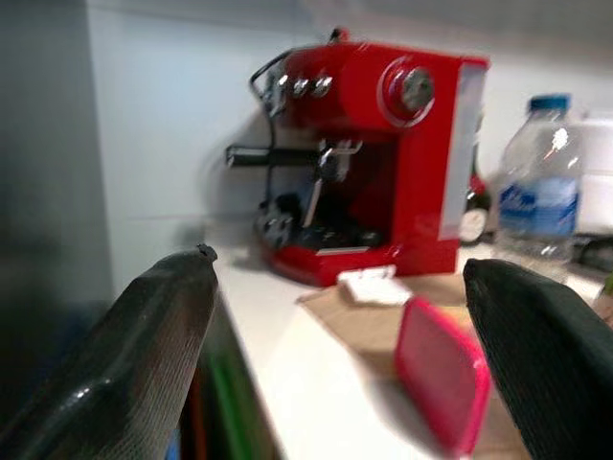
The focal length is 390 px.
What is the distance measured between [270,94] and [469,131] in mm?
264

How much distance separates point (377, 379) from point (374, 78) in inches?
12.48

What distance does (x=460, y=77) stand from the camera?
476 mm

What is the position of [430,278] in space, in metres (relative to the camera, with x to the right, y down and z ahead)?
(0.162, 0.065, 0.514)

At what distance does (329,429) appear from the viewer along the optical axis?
9.88 inches

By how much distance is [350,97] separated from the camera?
1.406 feet

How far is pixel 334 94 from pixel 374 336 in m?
0.261

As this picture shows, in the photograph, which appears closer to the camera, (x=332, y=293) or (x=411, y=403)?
(x=411, y=403)

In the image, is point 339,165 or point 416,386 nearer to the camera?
point 416,386

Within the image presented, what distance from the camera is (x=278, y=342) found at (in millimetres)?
356

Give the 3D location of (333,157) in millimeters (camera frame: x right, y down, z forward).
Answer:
(31, -88, 475)

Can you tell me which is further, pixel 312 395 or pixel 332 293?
pixel 332 293

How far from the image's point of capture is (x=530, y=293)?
0.074m

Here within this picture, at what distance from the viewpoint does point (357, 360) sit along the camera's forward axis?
32.7 centimetres

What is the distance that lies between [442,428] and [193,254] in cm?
21.2

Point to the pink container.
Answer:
(442, 379)

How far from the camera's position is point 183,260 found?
88 mm

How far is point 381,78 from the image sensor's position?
0.435 meters
